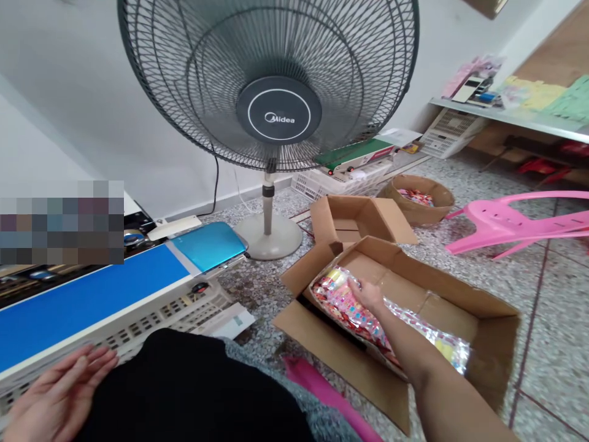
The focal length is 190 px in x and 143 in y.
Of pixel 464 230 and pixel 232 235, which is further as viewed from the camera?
pixel 464 230

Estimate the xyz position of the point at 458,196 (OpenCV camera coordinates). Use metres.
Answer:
(1.426, -0.287, 1.628)

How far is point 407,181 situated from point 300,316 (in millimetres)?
1262

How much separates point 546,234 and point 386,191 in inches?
33.59

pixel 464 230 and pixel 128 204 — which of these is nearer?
pixel 128 204

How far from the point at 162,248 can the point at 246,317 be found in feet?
1.499

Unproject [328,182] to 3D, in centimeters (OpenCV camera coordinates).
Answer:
(20.0, -29.4, 110.9)

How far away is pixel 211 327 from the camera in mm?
711

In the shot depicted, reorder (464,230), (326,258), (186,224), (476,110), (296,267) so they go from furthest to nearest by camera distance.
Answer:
1. (476,110)
2. (464,230)
3. (326,258)
4. (296,267)
5. (186,224)

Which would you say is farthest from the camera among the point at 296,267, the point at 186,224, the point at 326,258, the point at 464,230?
the point at 464,230

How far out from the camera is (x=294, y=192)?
4.550 feet

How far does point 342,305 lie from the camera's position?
0.530 meters

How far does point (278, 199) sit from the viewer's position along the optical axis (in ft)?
4.338

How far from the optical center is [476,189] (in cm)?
176.5

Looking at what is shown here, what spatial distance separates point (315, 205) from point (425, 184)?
864 mm

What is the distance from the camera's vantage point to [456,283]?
0.566 m

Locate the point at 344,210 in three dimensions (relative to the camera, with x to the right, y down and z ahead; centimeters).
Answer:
(28.7, -8.0, 108.7)

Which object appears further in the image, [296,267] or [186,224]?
[296,267]

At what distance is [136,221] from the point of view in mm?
479

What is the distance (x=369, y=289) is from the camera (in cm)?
51.2

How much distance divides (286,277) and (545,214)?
252.9cm

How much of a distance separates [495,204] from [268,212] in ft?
4.449

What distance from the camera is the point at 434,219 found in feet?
3.792
